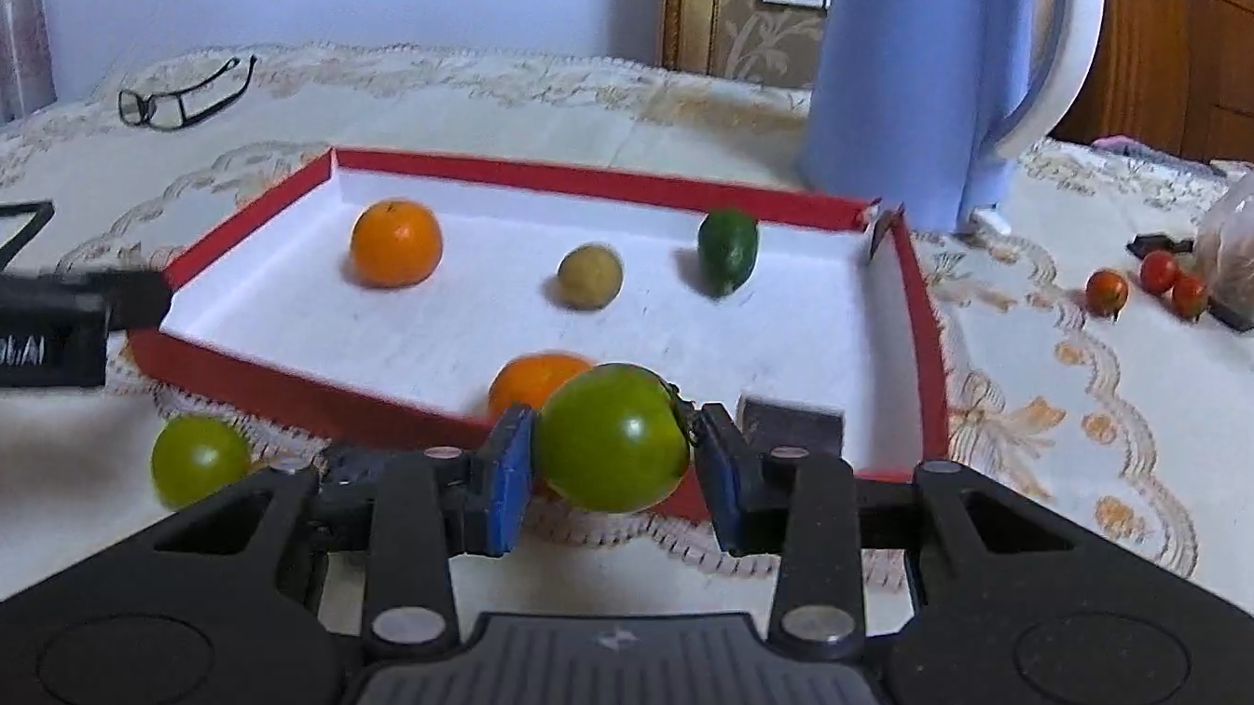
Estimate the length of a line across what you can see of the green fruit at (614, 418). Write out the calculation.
True size ≈ 3.0 cm
Edges: (609, 513), (617, 363)
Apparent size = √((617 - 609)² + (513 - 363)²) = 150 px
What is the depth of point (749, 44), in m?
0.929
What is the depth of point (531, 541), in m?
0.204
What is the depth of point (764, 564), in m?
0.198
